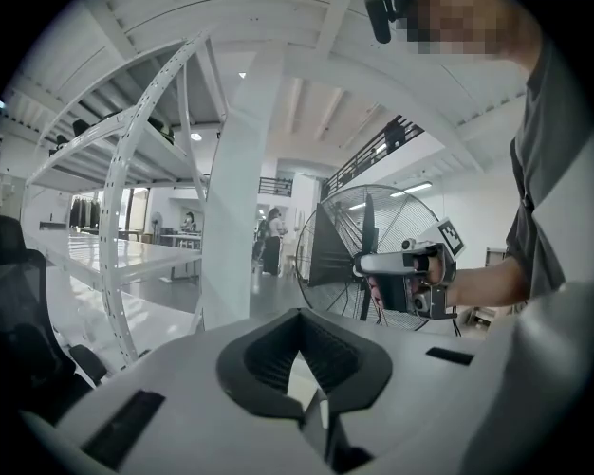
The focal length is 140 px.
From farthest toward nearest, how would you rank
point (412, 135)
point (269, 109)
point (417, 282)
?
point (412, 135) → point (269, 109) → point (417, 282)

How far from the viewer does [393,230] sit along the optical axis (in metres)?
0.558

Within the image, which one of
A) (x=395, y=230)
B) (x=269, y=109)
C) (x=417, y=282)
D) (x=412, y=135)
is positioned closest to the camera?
(x=417, y=282)

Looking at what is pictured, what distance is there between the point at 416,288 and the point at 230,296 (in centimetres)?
72.2

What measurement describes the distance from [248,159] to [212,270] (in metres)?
0.574

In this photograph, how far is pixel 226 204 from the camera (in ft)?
2.065

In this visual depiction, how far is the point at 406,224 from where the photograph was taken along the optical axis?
1.703ft

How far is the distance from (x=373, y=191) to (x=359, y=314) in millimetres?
633

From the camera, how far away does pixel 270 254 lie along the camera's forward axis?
3451 mm

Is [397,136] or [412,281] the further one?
[397,136]

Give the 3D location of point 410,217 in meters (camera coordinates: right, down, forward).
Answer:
(0.475, -0.083, 0.506)

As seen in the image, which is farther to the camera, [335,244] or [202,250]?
[335,244]

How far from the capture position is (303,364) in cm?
44.9

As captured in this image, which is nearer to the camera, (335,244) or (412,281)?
(412,281)

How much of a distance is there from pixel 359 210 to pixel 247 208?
0.538m

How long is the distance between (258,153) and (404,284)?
78.8 cm

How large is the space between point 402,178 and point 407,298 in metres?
3.520

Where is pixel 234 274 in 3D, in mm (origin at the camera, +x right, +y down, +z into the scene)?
(-298, 178, 646)

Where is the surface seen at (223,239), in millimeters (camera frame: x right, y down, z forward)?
(-346, 9, 631)

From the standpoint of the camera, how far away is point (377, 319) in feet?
2.095

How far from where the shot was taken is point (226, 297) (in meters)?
0.636

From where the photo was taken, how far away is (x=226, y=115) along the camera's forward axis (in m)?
0.629

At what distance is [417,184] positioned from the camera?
2513 millimetres
